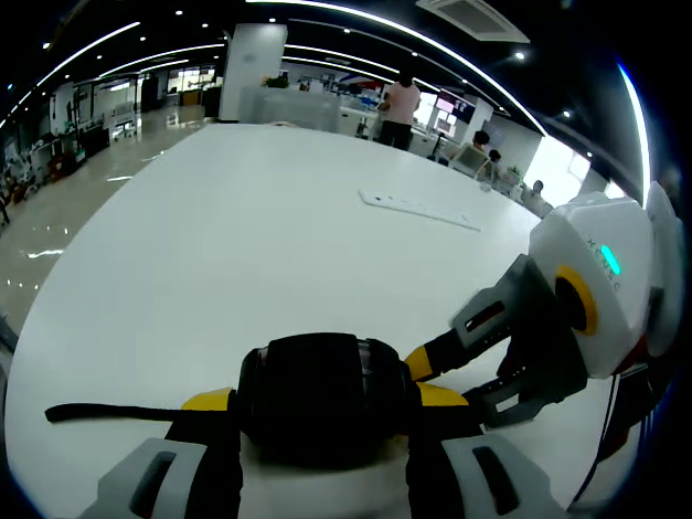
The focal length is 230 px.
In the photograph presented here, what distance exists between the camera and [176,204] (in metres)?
0.261

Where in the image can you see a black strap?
(106,412)

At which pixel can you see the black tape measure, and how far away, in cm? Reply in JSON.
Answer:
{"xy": [320, 372], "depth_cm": 7.7}

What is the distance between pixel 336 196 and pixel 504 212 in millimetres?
748

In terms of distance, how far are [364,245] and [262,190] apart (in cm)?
18.3

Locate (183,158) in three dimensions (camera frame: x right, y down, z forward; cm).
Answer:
(-34.8, -22.9, 38.9)

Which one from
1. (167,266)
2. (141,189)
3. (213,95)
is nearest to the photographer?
(167,266)

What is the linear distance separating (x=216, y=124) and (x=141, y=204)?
2.051 feet

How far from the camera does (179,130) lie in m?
2.980

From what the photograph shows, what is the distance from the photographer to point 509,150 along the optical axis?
450.5 centimetres

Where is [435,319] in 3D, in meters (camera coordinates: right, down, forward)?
(0.095, 0.062, 0.230)

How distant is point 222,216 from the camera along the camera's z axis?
265mm

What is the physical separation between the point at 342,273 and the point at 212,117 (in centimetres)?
554.4

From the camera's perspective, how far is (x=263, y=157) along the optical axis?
0.455 m

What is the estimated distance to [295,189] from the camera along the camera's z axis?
14.35 inches

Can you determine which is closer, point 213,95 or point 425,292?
point 425,292

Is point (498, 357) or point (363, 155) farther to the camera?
point (363, 155)

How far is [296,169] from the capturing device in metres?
0.433

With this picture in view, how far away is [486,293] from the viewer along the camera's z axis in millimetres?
126
